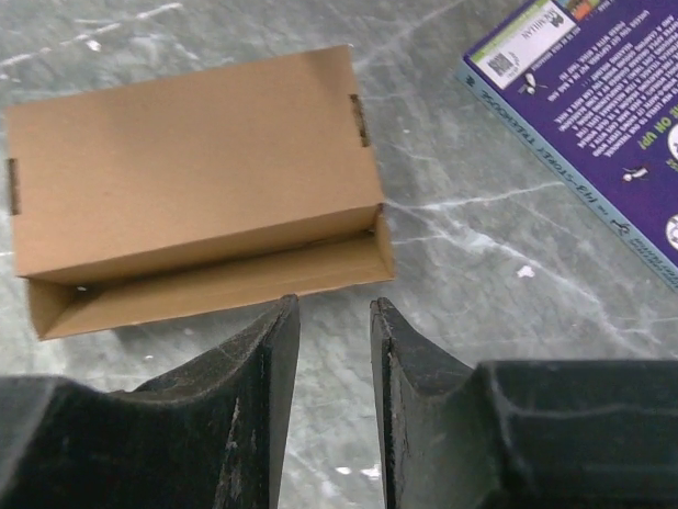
(1) The spot at pixel (x=393, y=70): how much farther than the spot at pixel (x=249, y=112)?
Solution: Approximately 62mm.
(2) The spot at pixel (x=144, y=17): how much farther than the spot at pixel (x=520, y=331)?
Solution: Approximately 40mm.
(3) From where the camera is, is the spot at pixel (x=208, y=195) the more distant one compared to the spot at pixel (x=461, y=74)? Return a boolean.
Solution: False
(4) How far into the scene is the spot at pixel (x=116, y=155), counting from the camera?
Solution: Approximately 218mm.
